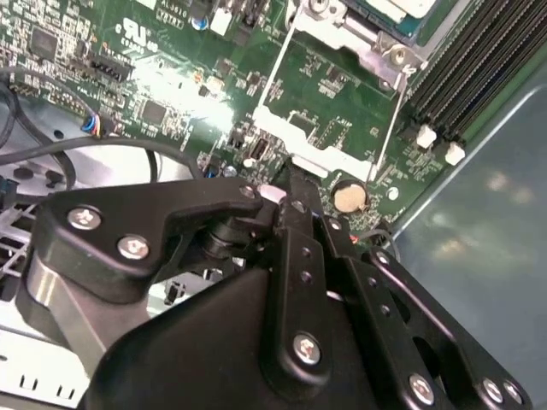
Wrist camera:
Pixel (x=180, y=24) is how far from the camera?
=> Depth: 16 centimetres.
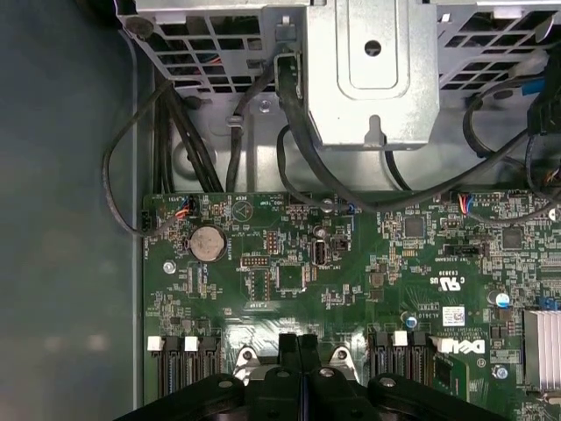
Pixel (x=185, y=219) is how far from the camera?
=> Depth: 21 centimetres.
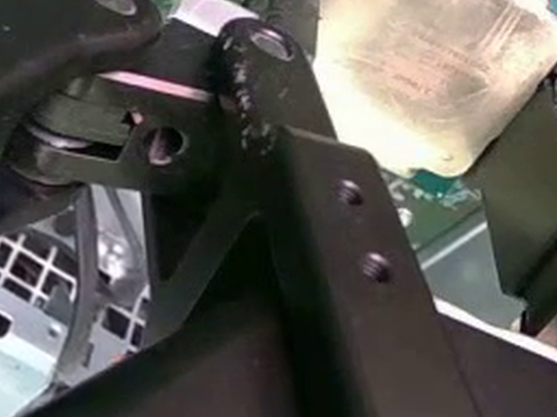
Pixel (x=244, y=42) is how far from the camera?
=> Depth: 11 centimetres.
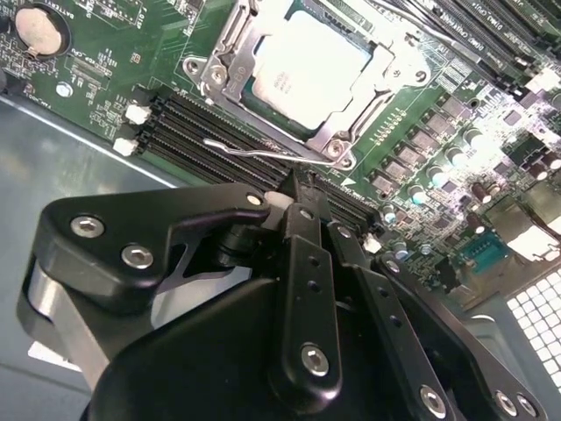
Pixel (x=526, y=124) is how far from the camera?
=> Depth: 18 centimetres.
